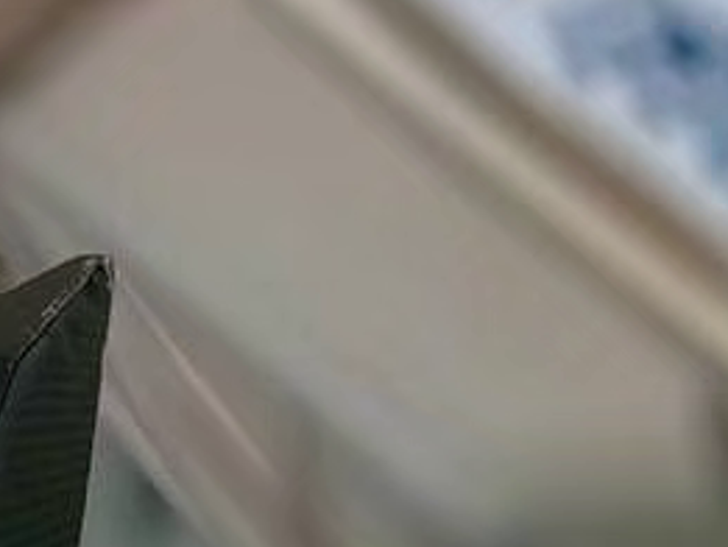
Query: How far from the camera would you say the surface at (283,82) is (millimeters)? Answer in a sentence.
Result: Along the camera's viewing axis, the surface at (283,82) is 262 mm out.
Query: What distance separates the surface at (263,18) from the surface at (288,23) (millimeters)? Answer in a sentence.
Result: The vector from the surface at (263,18) to the surface at (288,23) has a length of 14 mm.
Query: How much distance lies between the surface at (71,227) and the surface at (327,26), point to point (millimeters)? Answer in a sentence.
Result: The actual distance between the surface at (71,227) and the surface at (327,26) is close to 78 mm.
